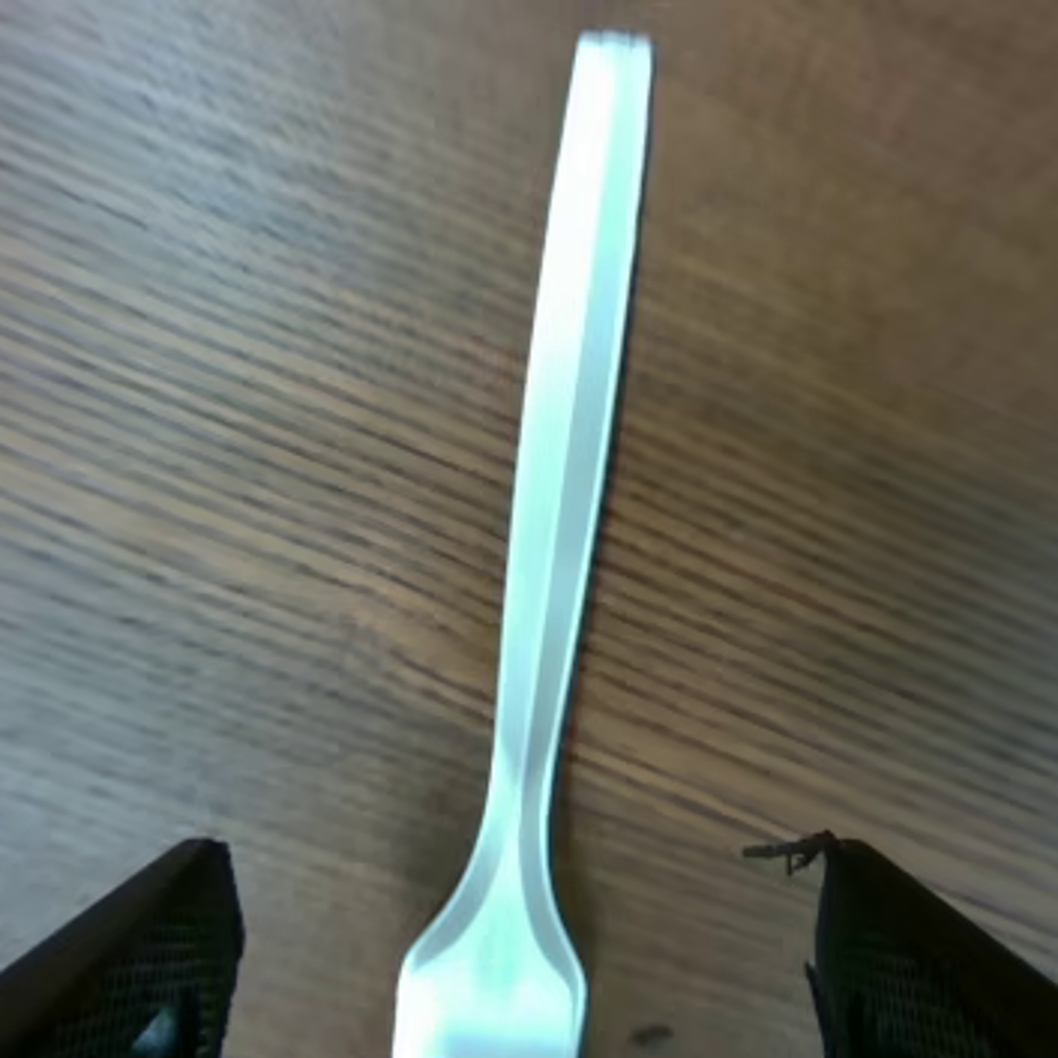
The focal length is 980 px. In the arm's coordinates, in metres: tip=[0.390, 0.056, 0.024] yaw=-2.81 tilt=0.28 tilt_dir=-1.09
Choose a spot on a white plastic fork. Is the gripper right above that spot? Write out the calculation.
White plastic fork: pixel (493, 972)
Spot straight below the gripper: (537, 744)
Offset right in the image: about -0.005 m
Offset up in the image: about -0.033 m
Image right, in the arm's axes = (cos(yaw), sin(yaw)) = (cos(-2.81), sin(-2.81)) = (-0.946, -0.326)
Image up, in the arm's axes = (-sin(yaw), cos(yaw)) = (0.326, -0.946)
Move = offset right * image right + offset up * image up = -0.005 * (-0.946, -0.326) + (-0.033) * (0.326, -0.946) = (-0.006, 0.033) m
Target = tip + move = (0.390, 0.056) + (-0.006, 0.033) = (0.384, 0.089) m
Length of the move = sqrt((-0.006)^2 + 0.033^2) = 0.034 m
Lined up (within 0.02 m)? 0.034 >= 0.02, so no
